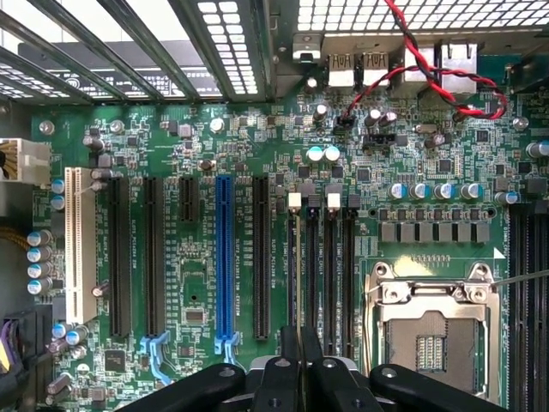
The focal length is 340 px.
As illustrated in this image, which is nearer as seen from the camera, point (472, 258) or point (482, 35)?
point (482, 35)

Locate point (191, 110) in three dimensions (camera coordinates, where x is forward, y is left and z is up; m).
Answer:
(0.195, 0.048, 0.058)

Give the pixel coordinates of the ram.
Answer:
(299, 330)

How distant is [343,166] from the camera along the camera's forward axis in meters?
0.193

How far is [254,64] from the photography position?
0.144 metres

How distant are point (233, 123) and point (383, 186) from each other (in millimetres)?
93

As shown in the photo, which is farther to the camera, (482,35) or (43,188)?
(43,188)

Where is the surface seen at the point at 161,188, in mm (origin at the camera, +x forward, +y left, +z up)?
(194, 65, 12)

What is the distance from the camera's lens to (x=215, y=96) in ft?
0.623

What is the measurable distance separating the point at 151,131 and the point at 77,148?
4.5 cm

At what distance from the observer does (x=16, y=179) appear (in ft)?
0.573

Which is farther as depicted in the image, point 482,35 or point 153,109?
point 153,109

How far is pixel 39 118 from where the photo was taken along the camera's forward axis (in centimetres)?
19.7

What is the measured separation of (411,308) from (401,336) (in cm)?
1.7

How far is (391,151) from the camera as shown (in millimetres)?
192

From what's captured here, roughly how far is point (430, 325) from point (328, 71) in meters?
0.151

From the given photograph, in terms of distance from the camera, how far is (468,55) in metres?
0.160

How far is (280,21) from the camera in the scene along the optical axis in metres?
0.145
